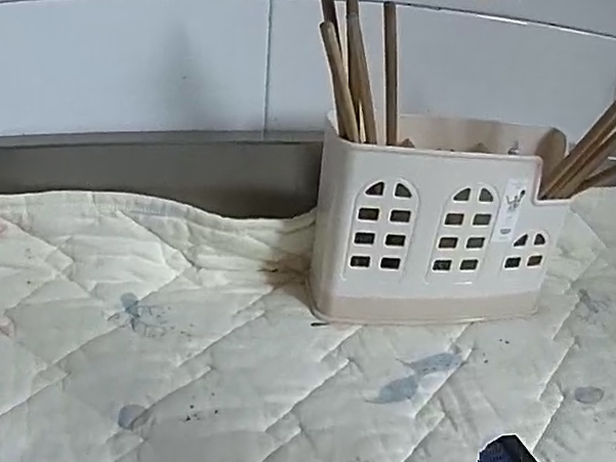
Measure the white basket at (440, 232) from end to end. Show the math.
True span ≈ 15.4 cm
Endpoints: (433, 322), (448, 119)
Span in the image = √((448 − 433)² + (322 − 119)²) = 204 px
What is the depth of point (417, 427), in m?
0.364
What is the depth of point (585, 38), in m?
0.462
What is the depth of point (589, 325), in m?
0.457
